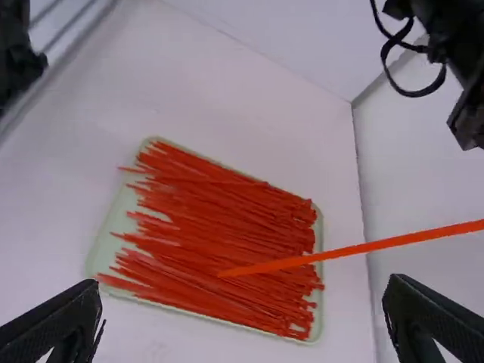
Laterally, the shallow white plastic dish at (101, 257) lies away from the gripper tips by 18.9 centimetres left.
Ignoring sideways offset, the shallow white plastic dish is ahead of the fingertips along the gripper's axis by 23.9 centimetres.
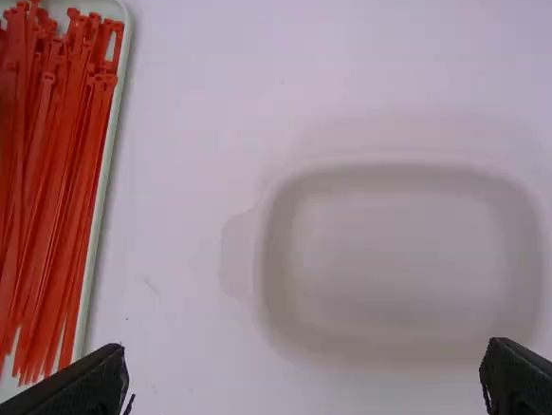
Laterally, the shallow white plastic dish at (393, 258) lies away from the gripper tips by 6.5 centimetres right.
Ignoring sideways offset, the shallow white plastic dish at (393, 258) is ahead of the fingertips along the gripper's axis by 17.2 centimetres.
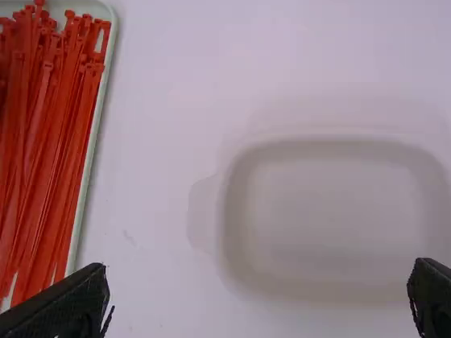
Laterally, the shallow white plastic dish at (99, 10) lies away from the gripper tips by 18.1 centimetres left.
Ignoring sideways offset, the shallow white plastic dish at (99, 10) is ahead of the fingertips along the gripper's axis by 31.9 centimetres.
